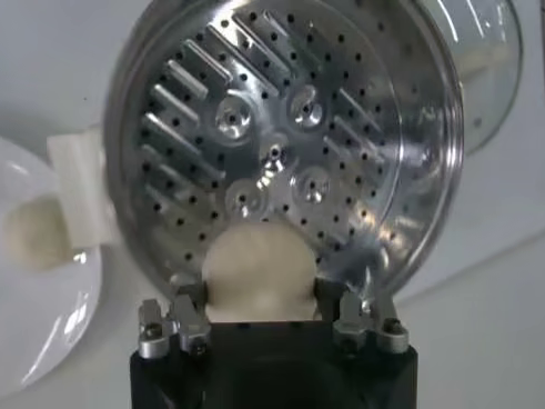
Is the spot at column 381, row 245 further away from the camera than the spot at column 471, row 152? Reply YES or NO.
NO
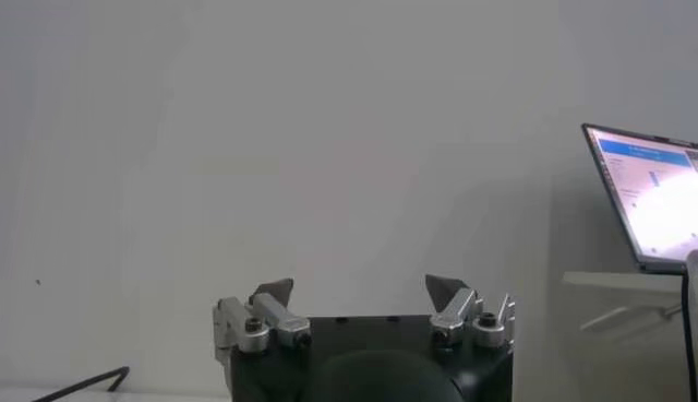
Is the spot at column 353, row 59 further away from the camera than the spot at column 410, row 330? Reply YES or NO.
YES
